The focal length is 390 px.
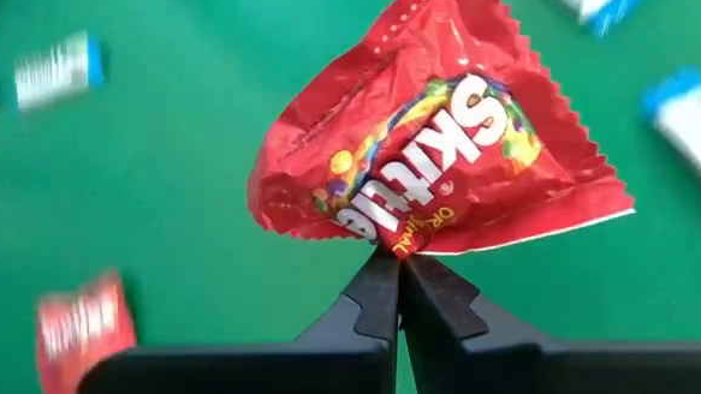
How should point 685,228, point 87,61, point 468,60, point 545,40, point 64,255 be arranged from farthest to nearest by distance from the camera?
point 87,61 → point 64,255 → point 545,40 → point 685,228 → point 468,60

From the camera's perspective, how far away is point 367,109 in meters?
0.087

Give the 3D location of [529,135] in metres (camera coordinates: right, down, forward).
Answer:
(0.040, -0.014, 0.085)

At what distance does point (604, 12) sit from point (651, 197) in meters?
0.115

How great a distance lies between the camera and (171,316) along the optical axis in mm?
270

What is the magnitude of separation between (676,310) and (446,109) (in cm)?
19.8

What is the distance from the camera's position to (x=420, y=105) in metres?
0.082

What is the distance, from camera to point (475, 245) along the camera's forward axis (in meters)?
0.096

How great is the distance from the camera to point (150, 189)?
29.6 cm

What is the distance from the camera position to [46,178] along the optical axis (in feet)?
1.072

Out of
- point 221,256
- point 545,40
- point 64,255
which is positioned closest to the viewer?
point 545,40

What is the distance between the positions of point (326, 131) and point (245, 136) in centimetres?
20.4

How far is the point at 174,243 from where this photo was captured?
0.281 m

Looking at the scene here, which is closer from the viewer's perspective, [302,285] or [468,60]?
[468,60]

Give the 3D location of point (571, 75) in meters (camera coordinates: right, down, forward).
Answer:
(0.134, -0.074, 0.229)

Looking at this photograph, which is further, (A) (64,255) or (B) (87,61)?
(B) (87,61)

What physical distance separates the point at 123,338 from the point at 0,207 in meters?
0.176

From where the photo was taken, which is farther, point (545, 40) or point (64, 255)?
point (64, 255)

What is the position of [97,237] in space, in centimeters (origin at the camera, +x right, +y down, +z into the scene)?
(-19.0, 3.0, 30.0)

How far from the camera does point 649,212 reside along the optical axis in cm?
20.4

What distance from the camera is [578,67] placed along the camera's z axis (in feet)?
0.750

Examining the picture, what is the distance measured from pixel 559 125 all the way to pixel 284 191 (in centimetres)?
6.6

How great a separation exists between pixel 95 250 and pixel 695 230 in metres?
0.386
